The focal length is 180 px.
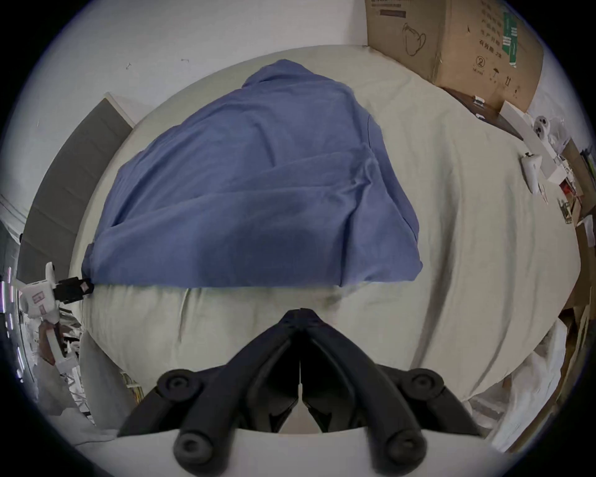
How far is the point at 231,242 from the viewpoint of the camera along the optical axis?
156 mm

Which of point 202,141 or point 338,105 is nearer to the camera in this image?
point 338,105

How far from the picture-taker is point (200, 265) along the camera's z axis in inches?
6.13

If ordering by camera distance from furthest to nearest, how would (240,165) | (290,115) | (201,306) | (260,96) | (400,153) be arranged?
(260,96)
(290,115)
(240,165)
(400,153)
(201,306)

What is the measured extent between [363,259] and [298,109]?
9.74 inches

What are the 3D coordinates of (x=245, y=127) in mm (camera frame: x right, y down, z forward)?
(-83, -178, 238)

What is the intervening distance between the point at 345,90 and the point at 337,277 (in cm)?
32.9

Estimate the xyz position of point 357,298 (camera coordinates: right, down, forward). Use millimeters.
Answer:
(46, 46, 127)

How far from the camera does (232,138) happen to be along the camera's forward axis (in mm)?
233

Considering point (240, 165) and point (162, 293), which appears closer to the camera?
point (162, 293)

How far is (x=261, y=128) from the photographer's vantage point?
22.7 cm

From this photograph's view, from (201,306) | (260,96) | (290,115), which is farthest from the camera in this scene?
(260,96)

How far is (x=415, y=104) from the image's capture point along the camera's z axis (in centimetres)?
20.6

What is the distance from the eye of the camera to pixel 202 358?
0.420ft

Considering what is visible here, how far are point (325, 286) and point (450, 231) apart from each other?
13.3 cm

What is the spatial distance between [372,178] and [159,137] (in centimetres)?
53.8

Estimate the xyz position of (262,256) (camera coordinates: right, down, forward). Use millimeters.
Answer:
(-31, 15, 149)

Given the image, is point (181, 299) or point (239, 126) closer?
point (181, 299)

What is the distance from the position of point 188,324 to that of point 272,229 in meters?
0.127

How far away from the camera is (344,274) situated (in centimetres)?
13.5

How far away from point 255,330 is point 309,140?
0.213 meters

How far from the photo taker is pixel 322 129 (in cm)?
20.3

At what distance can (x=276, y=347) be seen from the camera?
0.069 metres
